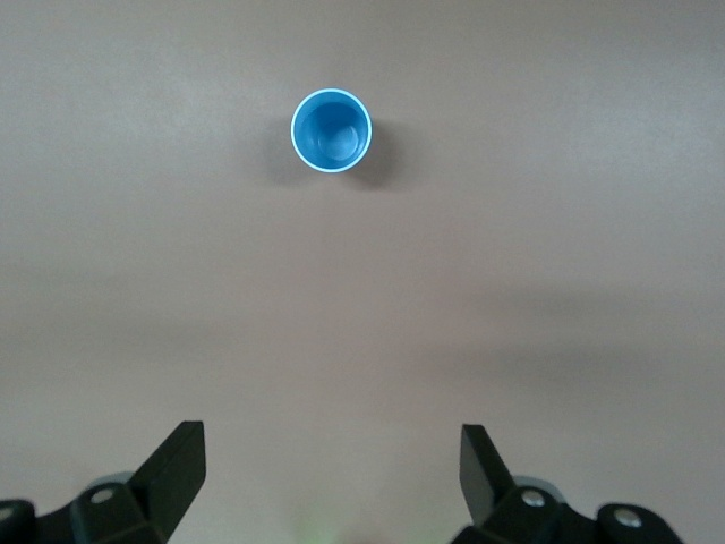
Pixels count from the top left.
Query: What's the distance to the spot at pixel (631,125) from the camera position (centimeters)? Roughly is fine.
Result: Roughly 51 centimeters from the viewpoint.
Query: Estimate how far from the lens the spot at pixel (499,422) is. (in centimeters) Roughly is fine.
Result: About 60 centimeters.
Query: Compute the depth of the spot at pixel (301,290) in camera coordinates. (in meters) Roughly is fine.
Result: 0.57 meters or so.
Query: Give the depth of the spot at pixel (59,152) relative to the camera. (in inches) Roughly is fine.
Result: It's roughly 21 inches from the lens.
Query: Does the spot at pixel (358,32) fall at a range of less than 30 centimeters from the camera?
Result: no
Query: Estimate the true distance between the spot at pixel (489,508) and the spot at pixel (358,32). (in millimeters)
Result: It comes to 516 millimeters.
